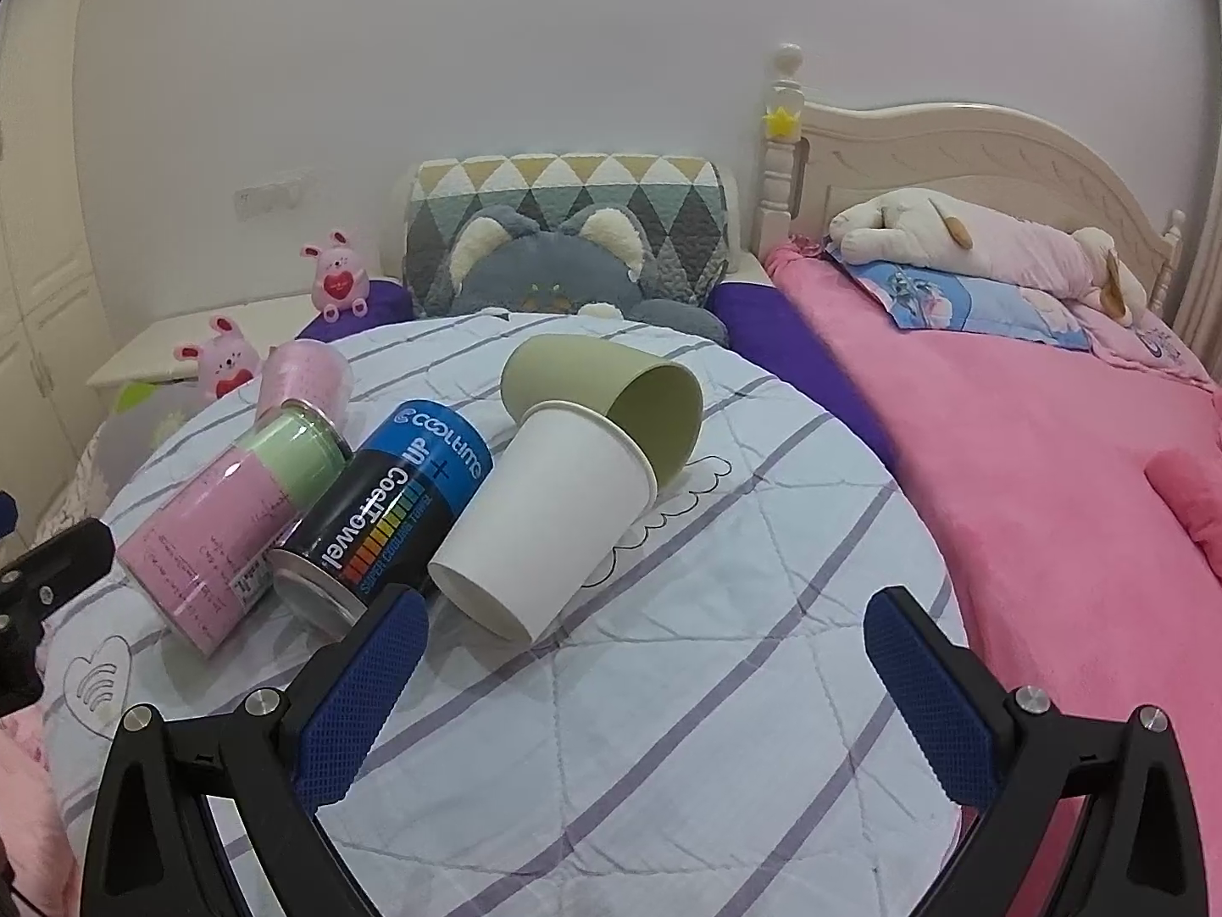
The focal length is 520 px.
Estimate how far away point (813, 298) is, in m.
0.952
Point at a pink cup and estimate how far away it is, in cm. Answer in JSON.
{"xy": [312, 373], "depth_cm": 27.9}
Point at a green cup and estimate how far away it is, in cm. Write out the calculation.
Location: (651, 396)
Opposite edges: (513, 354), (697, 438)
Apparent span = sqrt((697 - 513)**2 + (438 - 354)**2) = 202 px
Actual span ~ 11.6 cm
Depth = focal length * actual span / apparent span = 520 * 11.6 / 202 = 29.9 cm
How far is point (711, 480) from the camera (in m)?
0.293
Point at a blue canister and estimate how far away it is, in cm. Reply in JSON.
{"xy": [387, 514], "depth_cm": 18.9}
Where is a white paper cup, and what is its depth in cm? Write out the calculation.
Location: (570, 480)
Opposite edges: (484, 481), (601, 559)
Apparent span = sqrt((601 - 484)**2 + (559 - 481)**2) = 141 px
Actual span ~ 5.7 cm
Depth = focal length * actual span / apparent span = 520 * 5.7 / 141 = 21.0 cm
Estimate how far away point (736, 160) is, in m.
1.070
